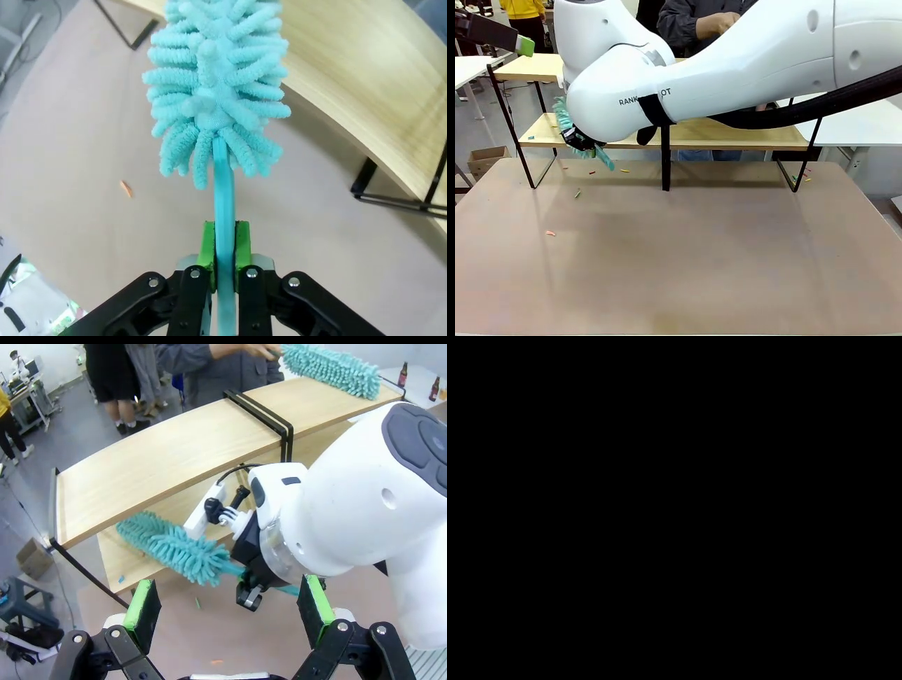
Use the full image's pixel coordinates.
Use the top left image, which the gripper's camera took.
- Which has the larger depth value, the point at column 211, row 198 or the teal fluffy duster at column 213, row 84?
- The point at column 211, row 198
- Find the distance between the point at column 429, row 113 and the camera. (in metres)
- 0.192 metres
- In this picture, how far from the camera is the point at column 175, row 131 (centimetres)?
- 11.4 centimetres
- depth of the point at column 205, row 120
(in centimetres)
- 10.5 centimetres
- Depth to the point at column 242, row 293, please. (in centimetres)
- 8.8 centimetres
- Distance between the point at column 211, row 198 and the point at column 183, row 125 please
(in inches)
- 9.7 inches
